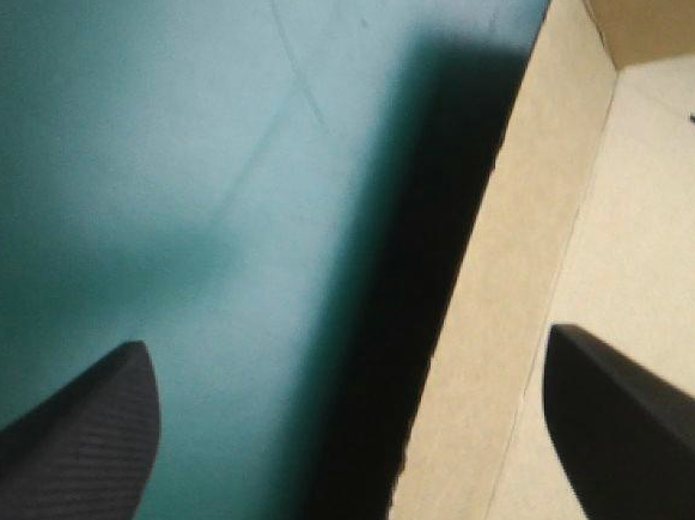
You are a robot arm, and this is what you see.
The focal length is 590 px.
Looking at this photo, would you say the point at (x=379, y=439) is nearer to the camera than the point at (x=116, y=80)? No.
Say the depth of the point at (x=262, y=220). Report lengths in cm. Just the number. 21
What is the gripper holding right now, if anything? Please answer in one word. Nothing
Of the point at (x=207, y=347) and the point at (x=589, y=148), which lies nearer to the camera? point at (x=207, y=347)
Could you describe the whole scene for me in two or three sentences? A tan cardboard box with an open top fills the right side of the view, next to a smooth teal surface with some faint scratch-like lines. A dark shadow runs along the outside of the box. Two dark, ridged gripper fingers reach in from the lower left and lower right, spread apart on either side of the box's wall.
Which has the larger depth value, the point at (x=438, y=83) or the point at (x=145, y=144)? point at (x=438, y=83)
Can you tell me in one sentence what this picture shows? It shows a close view of an open cardboard box on a teal surface, with two dark gripper fingers at the bottom corners.
